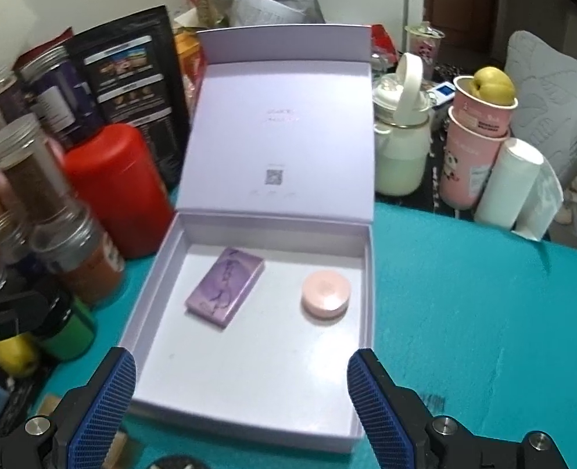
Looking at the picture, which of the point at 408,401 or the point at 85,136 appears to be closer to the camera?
the point at 408,401

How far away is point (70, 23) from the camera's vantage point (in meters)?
0.426

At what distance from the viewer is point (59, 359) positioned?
1.071ft

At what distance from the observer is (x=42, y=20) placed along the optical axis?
0.368 metres

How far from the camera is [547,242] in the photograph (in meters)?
0.407

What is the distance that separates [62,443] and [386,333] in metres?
0.336

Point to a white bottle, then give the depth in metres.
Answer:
(400,138), 0.420 metres

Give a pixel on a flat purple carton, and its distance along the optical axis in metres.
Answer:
(226, 286), 0.378 metres

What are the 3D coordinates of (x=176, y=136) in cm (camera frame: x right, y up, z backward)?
(-15.2, 13.8, -46.5)

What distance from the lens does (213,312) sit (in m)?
0.356

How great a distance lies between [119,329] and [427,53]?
0.818 metres

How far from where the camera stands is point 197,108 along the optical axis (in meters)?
0.437

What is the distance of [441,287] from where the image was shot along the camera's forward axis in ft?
1.257

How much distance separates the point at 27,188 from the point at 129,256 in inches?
6.74

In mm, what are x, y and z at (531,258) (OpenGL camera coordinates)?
(324, -25, -394)

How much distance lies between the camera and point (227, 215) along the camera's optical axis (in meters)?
0.398

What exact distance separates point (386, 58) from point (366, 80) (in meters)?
0.328

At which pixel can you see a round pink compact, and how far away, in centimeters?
(326, 298), 35.7 centimeters

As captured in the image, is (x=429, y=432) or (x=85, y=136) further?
(x=85, y=136)

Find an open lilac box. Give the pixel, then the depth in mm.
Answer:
(267, 371), 328 mm
